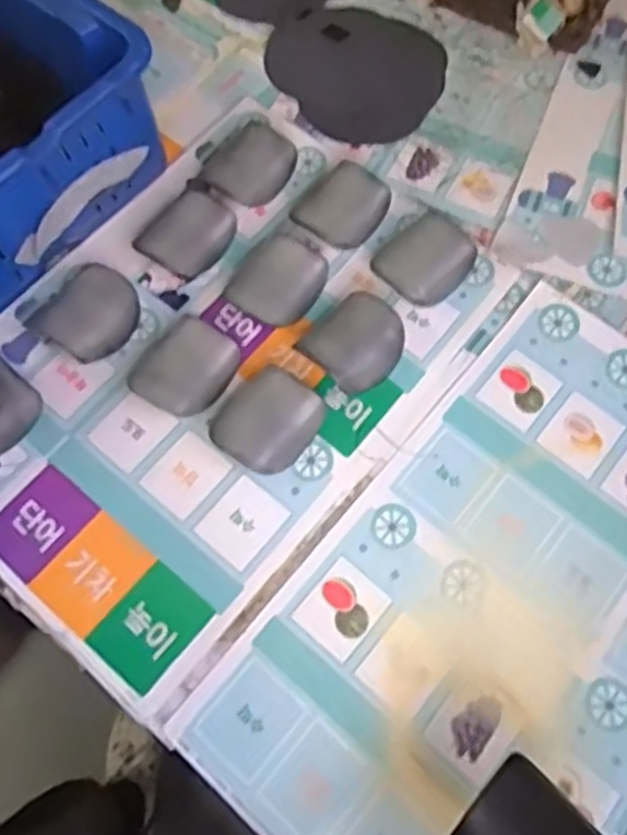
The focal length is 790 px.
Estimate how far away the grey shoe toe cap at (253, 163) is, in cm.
85.9
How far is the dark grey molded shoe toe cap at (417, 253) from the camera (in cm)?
80.0
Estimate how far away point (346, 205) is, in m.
0.810
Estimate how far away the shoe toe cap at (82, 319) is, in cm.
78.1
